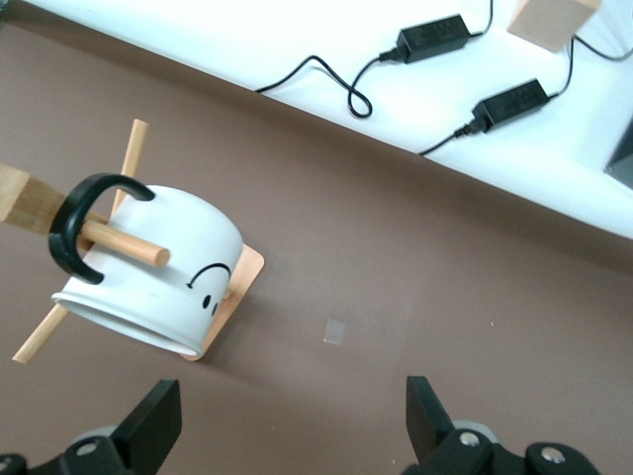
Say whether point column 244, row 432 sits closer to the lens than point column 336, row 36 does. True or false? true
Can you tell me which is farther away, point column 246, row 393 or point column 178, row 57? point column 178, row 57
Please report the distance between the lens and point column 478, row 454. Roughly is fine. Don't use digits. ten centimetres
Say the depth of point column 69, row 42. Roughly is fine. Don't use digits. fifty-seven centimetres
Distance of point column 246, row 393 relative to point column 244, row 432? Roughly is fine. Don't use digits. five centimetres
